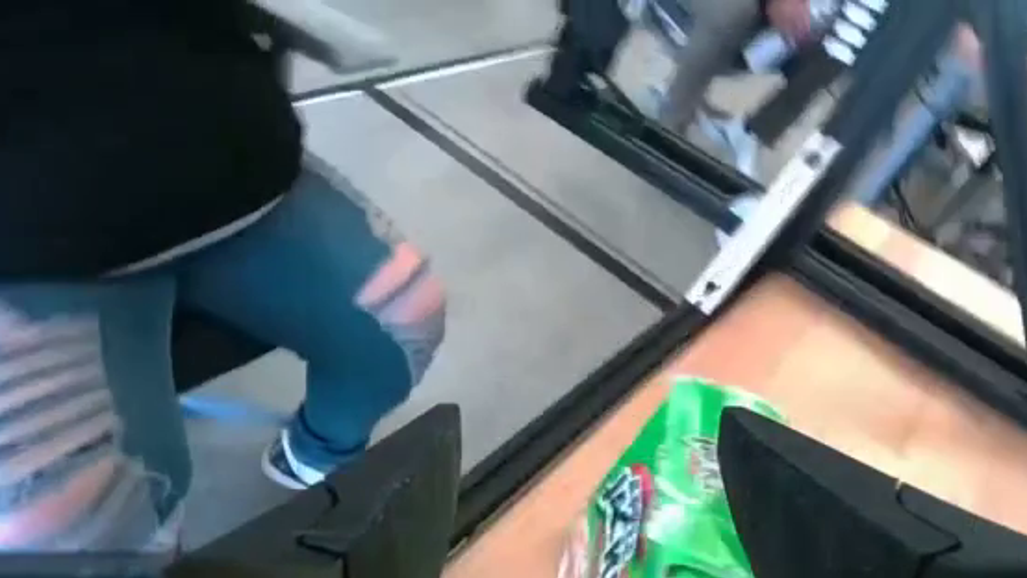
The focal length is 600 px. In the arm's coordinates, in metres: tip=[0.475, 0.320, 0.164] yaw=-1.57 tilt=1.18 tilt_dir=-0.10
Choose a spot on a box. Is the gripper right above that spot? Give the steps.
Box: pixel (664, 528)
Where the gripper would land: below the image
Gap right in the image ≈ 0.036 m
Gap up in the image ≈ 0.013 m
Image right, in the arm's axes = (cos(yaw), sin(yaw)) = (cos(-1.57), sin(-1.57)) = (0.001, -1.000)
Image up, in the arm's axes = (-sin(yaw), cos(yaw)) = (1.000, 0.001)
Move = gap right × image right + gap up × image up = 0.036 × (0.001, -1.000) + 0.013 × (1.000, 0.001) = (0.013, -0.036) m
Goal = tip + move = (0.475, 0.320) + (0.013, -0.036) = (0.488, 0.284) m
Distance to move = √(0.013² + (-0.036)²) = 0.038 m
Lined up (within 0.02 m)? 0.038 ≥ 0.02, so no
